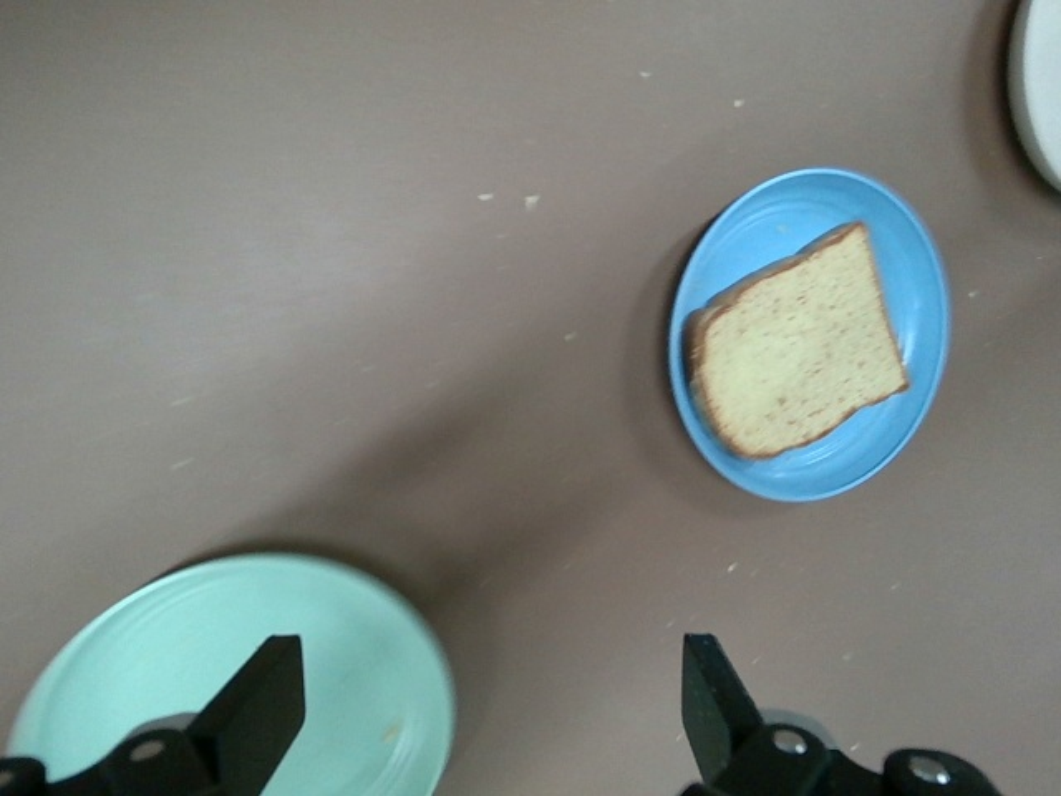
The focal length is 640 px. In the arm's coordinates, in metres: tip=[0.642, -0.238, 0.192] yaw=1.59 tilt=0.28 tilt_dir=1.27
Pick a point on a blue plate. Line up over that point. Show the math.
Blue plate: at (796, 199)
Going straight down, the gripper lands at: (422, 460)
Gap right in the image ≈ 0.233 m
Gap up in the image ≈ 0.142 m
Image right, in the arm's axes = (cos(yaw), sin(yaw)) = (cos(1.59), sin(1.59)) = (-0.019, 1.000)
Image up, in the arm's axes = (-sin(yaw), cos(yaw)) = (-1.000, -0.019)
Move = gap right · image right + gap up · image up = 0.233 · (-0.019, 1.000) + 0.142 · (-1.000, -0.019) = (-0.146, 0.230) m
Target = tip + move = (0.642, -0.238) + (-0.146, 0.230) = (0.496, -0.008) m
Length of the move = √((-0.146)² + 0.230²) = 0.272 m
Lined up before moving (within 0.02 m)? 0.272 ≥ 0.02, so no
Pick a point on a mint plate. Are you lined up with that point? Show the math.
Mint plate: at (339, 667)
Going straight down, the gripper lands at: (422, 460)
Gap right in the image ≈ -0.052 m
Gap up in the image ≈ -0.108 m
Image right, in the arm's axes = (cos(yaw), sin(yaw)) = (cos(1.59), sin(1.59)) = (-0.019, 1.000)
Image up, in the arm's axes = (-sin(yaw), cos(yaw)) = (-1.000, -0.019)
Move = gap right · image right + gap up · image up = -0.052 · (-0.019, 1.000) + (-0.108) · (-1.000, -0.019) = (0.109, -0.050) m
Target = tip + move = (0.642, -0.238) + (0.109, -0.050) = (0.751, -0.288) m
Length of the move = √(0.109² + (-0.050)²) = 0.120 m
Lined up (within 0.02 m)? 0.120 ≥ 0.02, so no
